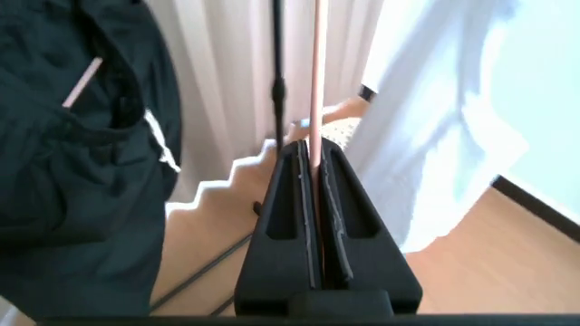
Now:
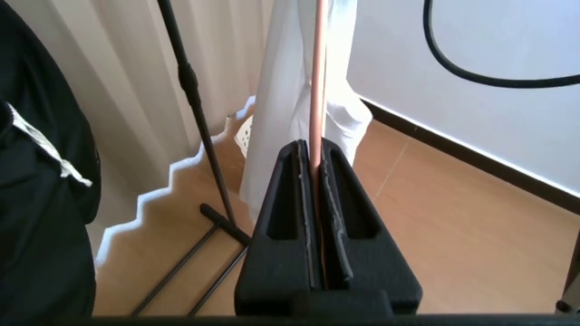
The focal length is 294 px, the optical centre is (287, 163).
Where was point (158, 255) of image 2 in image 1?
[207, 240]
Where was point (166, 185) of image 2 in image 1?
[226, 177]
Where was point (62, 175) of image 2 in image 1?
[161, 160]
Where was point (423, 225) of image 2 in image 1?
[475, 275]
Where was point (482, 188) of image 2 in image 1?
[554, 252]
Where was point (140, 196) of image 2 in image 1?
[201, 183]
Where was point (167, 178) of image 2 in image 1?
[229, 172]
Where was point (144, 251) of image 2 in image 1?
[196, 233]
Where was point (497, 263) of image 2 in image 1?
out of view
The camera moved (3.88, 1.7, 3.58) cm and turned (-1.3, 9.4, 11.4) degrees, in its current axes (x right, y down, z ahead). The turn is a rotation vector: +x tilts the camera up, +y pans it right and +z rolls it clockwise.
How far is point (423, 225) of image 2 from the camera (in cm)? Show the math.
Match in image 1: (475, 275)
Lens distortion: small
With the camera's turn undone = (475, 275) rotated by (1.3, -9.4, -11.4) degrees = (428, 227)
Shift in x = 428 - 423 = 5 px, too small to triangulate
Depth ~ 113.3 cm
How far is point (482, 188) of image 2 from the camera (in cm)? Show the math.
Match in image 1: (554, 252)
Lens distortion: small
With the camera's turn undone = (554, 252) rotated by (1.3, -9.4, -11.4) degrees = (486, 191)
Shift in x = 486 - 482 = 4 px, too small to triangulate
Depth ~ 121.5 cm
